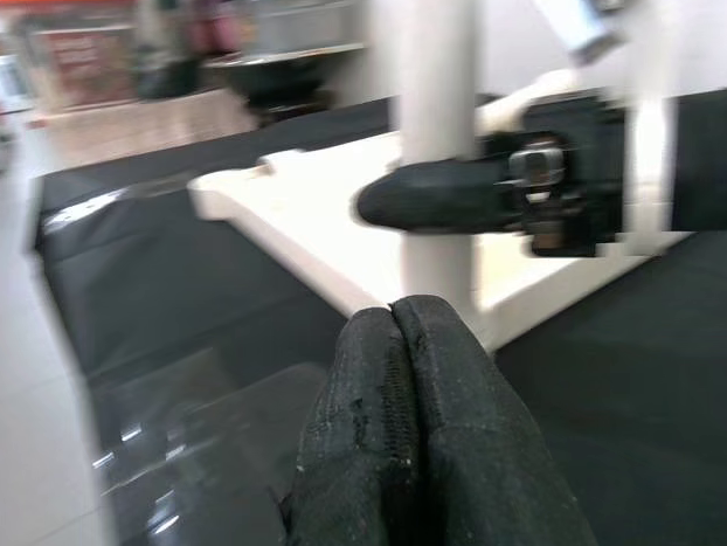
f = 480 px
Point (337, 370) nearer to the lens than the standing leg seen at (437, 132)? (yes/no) yes
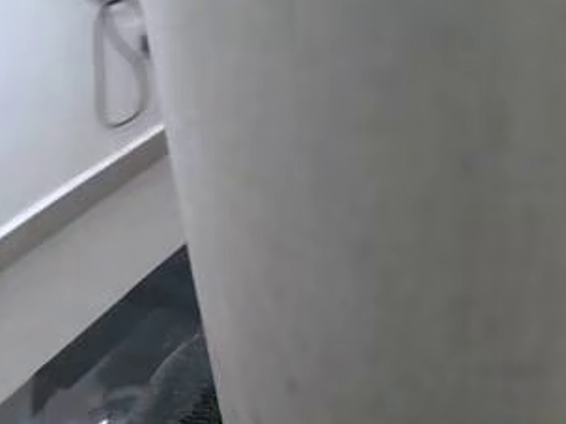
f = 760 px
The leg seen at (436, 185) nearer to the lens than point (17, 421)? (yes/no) yes
